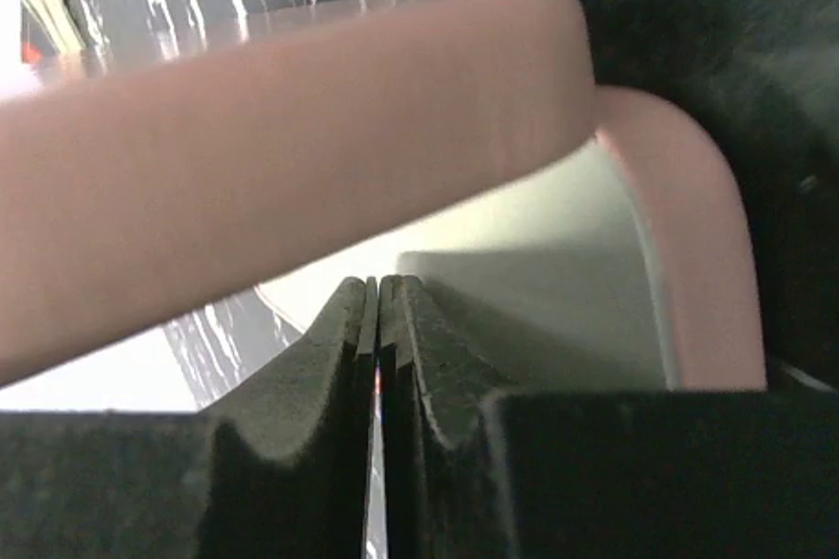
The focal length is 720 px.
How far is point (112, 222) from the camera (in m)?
0.063
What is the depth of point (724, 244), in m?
0.077
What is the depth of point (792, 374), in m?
0.082
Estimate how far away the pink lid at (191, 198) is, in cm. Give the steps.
Actual span ≈ 2.2 cm
Edge pixels: (159, 67), (216, 298)
Apparent span = √((216 − 159)² + (298 − 67)²) = 238 px
Depth = focal length × actual span / apparent span = 720 × 2.2 / 238 = 6.7 cm
